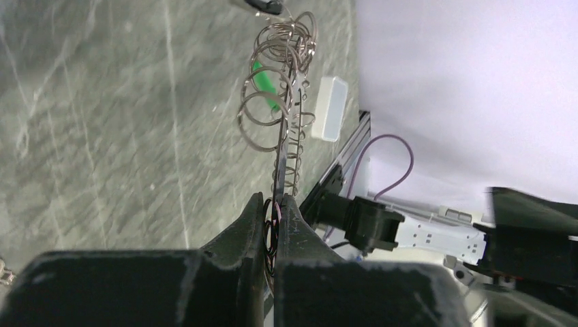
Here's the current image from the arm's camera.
[request] So which is further, the spot at (174,16) or the spot at (544,124)?
1) the spot at (544,124) 2) the spot at (174,16)
[reply] 1)
[request] So which is further, the spot at (244,214) or the spot at (397,78)?
1) the spot at (244,214) 2) the spot at (397,78)
[reply] 2)
[request] So which is further, the spot at (493,117) or the spot at (28,43)?
1) the spot at (493,117) 2) the spot at (28,43)
[reply] 1)
[request] please estimate depth for the spot at (491,69)
1) 260 mm 2) 529 mm
[reply] 2)
[request] distance from the spot at (493,117) to the spot at (397,78)?
1) 363 mm 2) 649 mm 3) 203 mm
[reply] 3)
[request] In the actual world, the spot at (544,124) is how far from the spot at (174,16)?
1) 642 mm 2) 1035 mm
[reply] 1)
